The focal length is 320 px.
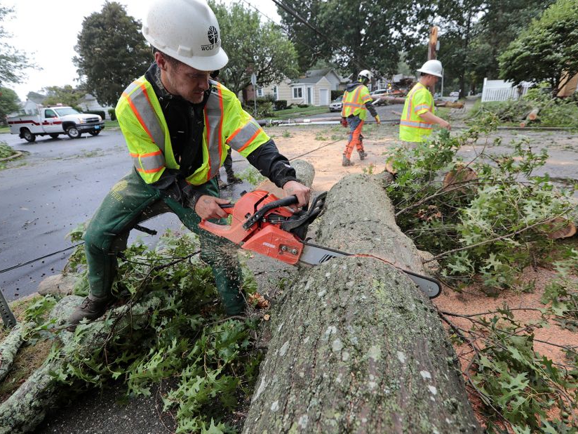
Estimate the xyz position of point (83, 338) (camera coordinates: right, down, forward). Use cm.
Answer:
(-123, 73, 187)

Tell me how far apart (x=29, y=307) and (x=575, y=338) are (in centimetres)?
382

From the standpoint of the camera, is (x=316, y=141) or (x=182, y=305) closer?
(x=182, y=305)

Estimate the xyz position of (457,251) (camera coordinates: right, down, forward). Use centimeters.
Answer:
(133, 27, 253)

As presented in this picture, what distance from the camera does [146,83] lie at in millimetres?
1697

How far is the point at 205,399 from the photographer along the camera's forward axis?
1.59 m

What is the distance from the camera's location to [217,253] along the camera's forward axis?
6.91 feet

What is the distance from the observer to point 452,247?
2988 mm

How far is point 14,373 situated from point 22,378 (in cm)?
7

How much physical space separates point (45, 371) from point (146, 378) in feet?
1.82

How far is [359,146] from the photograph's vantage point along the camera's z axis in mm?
7069

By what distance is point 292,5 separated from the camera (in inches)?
1738

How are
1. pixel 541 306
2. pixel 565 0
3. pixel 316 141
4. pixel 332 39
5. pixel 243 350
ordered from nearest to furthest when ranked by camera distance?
pixel 243 350 < pixel 541 306 < pixel 316 141 < pixel 565 0 < pixel 332 39

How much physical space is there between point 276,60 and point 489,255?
1093 inches

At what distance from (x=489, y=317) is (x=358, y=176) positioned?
180 centimetres

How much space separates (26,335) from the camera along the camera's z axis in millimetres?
2027

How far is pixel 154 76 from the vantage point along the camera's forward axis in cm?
176

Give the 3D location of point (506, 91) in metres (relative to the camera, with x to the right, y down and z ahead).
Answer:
(13.44, -7.77, 19.93)

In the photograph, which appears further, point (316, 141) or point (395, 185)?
point (316, 141)

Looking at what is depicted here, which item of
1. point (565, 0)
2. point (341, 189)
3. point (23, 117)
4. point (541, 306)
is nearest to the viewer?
point (541, 306)

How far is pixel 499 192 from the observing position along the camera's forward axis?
2735mm

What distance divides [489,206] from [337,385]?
216cm
